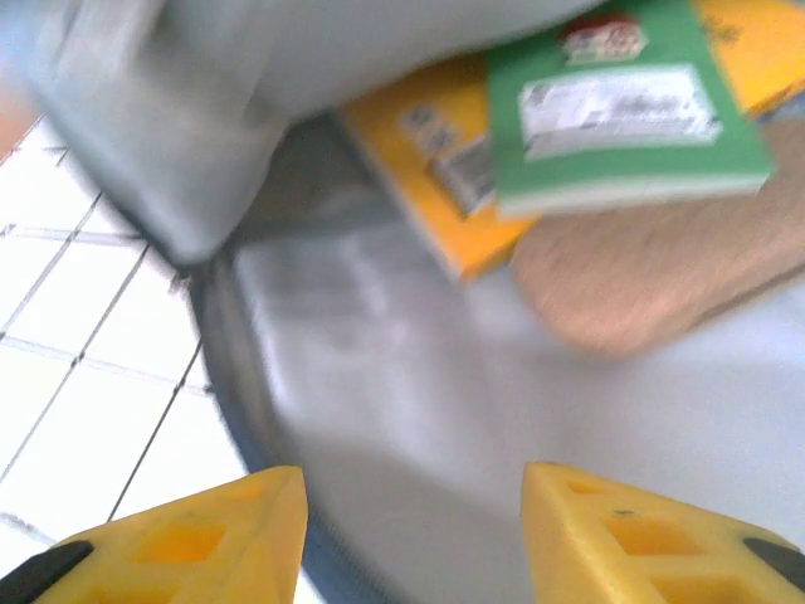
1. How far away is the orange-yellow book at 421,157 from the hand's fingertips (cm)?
~15.3 cm
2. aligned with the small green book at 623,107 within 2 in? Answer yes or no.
no
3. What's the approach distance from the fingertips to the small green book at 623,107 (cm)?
~13.2 cm
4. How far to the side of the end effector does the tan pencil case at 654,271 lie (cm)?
8.0 cm to the right
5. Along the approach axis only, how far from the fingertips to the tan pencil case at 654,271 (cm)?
~8.3 cm
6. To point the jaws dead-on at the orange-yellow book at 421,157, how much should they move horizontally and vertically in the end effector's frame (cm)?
0.6 cm to the right and 3.5 cm up
